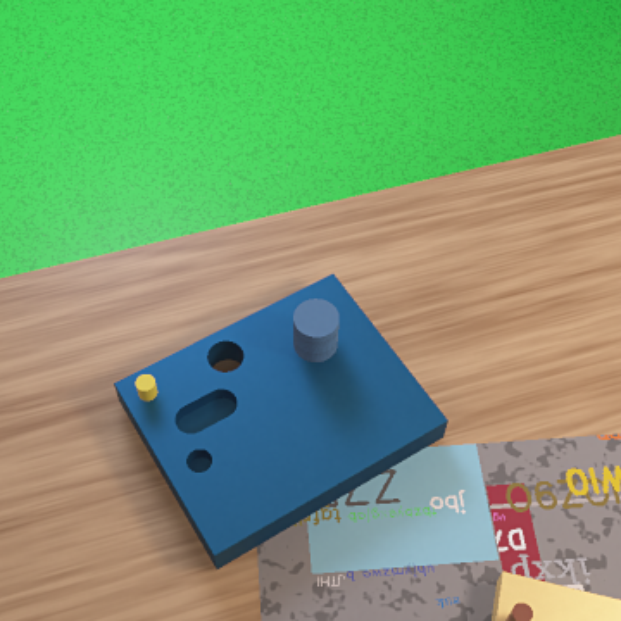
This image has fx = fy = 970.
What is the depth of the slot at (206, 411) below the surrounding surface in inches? roughly 0.5 inches
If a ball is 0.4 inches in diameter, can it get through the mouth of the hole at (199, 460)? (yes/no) yes
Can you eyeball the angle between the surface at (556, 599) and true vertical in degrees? roughly 90°
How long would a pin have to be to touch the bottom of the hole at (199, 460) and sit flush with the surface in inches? roughly 0.6 inches
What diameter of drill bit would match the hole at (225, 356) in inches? roughly 1.1 inches
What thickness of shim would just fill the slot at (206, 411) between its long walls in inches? roughly 0.9 inches
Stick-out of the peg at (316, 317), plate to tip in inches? roughly 1.4 inches
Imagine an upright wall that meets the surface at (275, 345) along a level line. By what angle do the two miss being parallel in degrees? roughly 90°
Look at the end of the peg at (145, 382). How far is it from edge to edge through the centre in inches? roughly 0.6 inches
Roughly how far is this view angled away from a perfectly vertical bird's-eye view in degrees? roughly 34°
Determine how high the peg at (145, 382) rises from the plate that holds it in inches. roughly 0.6 inches
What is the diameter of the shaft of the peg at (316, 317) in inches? roughly 1.3 inches
